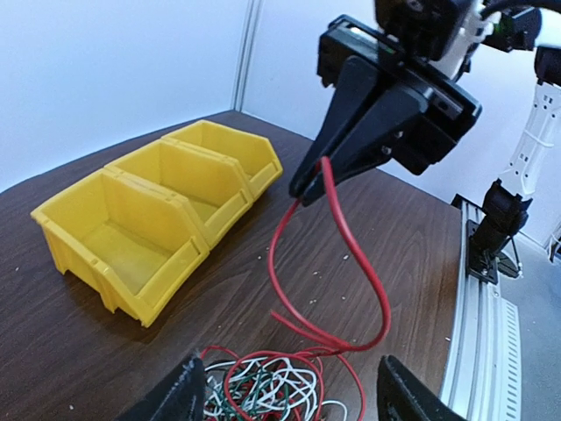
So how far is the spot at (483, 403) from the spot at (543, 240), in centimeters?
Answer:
Roughly 58.4 centimeters in a straight line.
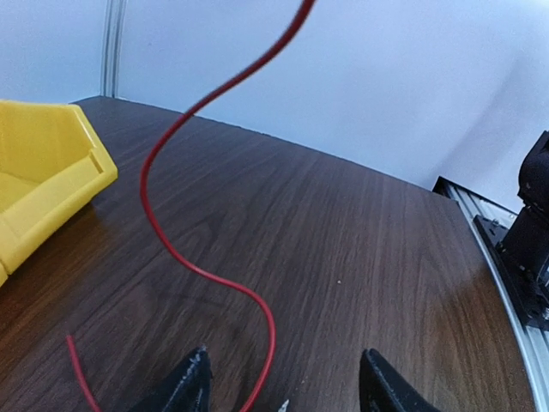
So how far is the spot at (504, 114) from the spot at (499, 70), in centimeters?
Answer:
Roughly 7.4 centimeters in a straight line.
